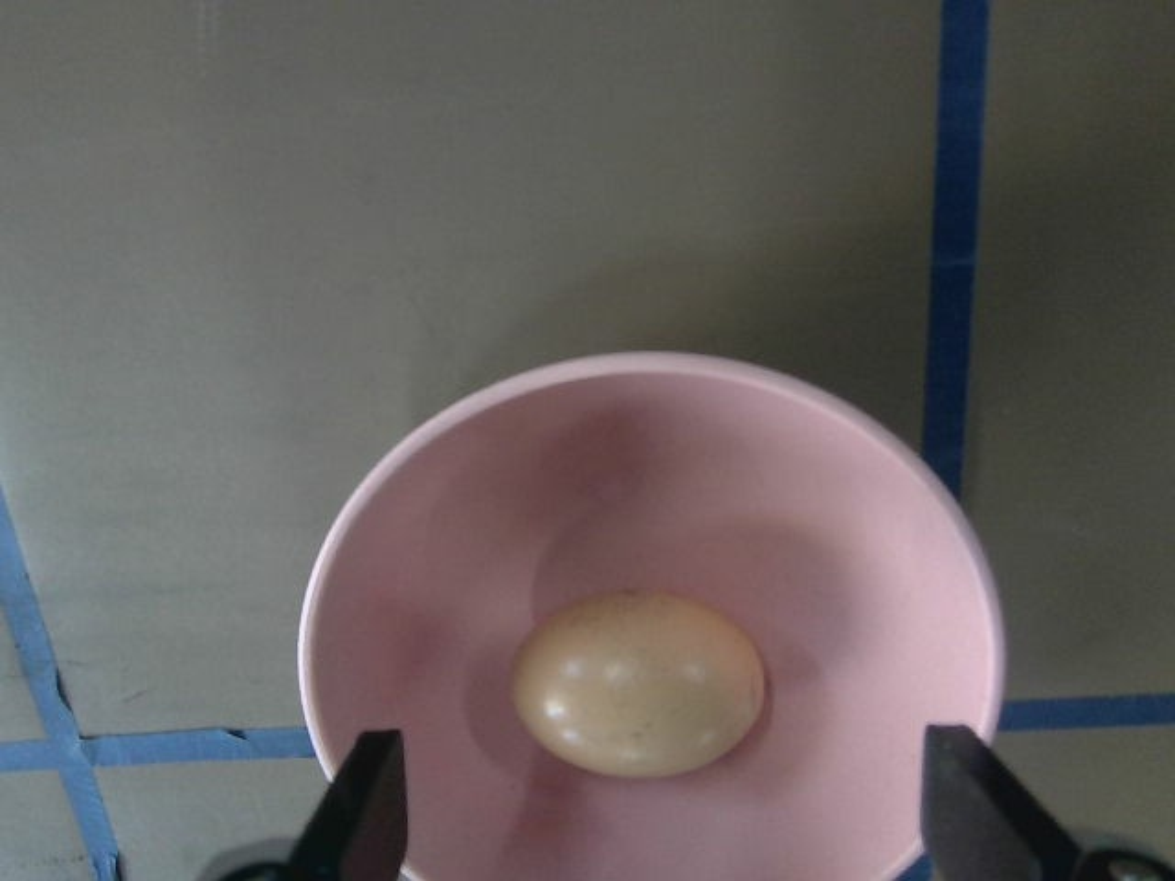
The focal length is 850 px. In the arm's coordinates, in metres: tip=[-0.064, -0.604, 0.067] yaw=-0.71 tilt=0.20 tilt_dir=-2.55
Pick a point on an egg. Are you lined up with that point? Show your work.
Egg: pixel (637, 683)
Where the gripper would land: (655, 662)
Error right in the picture ≈ -0.003 m
Error up in the picture ≈ -0.005 m
Picture right, in the arm's axes = (cos(yaw), sin(yaw)) = (cos(-0.71), sin(-0.71)) = (0.758, -0.652)
Picture up, in the arm's axes = (-sin(yaw), cos(yaw)) = (0.652, 0.758)
Move = error right × picture right + error up × picture up = -0.003 × (0.758, -0.652) + (-0.005) × (0.652, 0.758) = (-0.006, -0.002) m
Target = tip + move = (-0.064, -0.604) + (-0.006, -0.002) = (-0.070, -0.606) m
Length of the move = √((-0.006)² + (-0.002)²) = 0.006 m
Lined up (within 0.02 m)? 0.006 < 0.02, so yes
